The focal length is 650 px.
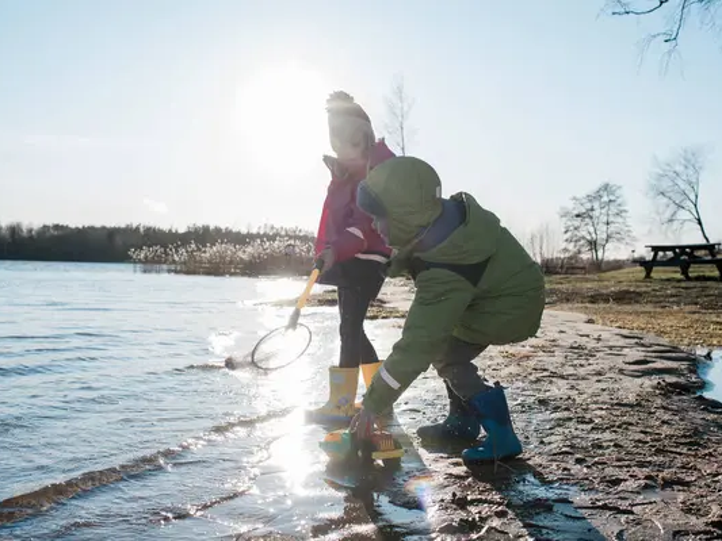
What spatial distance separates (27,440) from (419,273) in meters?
2.35

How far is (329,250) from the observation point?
159 inches

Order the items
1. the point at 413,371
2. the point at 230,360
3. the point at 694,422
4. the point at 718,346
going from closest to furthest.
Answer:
the point at 413,371, the point at 694,422, the point at 230,360, the point at 718,346

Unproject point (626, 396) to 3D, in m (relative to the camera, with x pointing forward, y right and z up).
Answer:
(4.51, 1.82, -0.87)

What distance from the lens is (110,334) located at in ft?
29.0

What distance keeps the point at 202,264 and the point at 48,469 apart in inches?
1554

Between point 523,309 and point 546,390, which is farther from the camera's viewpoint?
point 546,390

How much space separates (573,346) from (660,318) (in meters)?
4.77

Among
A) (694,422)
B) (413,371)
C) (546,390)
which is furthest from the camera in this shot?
(546,390)

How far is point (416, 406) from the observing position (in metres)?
4.36

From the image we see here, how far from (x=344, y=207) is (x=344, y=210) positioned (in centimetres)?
2

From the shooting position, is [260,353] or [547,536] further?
[260,353]

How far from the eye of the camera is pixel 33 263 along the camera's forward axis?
2655 inches

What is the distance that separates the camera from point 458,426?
3.54 metres

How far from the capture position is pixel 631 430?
11.9 feet

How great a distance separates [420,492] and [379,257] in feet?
5.84

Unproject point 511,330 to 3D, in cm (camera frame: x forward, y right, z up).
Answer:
(320, 74, -30)

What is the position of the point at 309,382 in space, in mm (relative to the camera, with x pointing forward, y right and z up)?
(5292, -421, -913)

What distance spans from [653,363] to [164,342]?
5.49m

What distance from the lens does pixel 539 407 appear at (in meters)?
4.21

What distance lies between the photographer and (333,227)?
423 cm

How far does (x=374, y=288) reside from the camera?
423 centimetres

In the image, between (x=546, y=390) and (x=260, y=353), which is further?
(x=260, y=353)
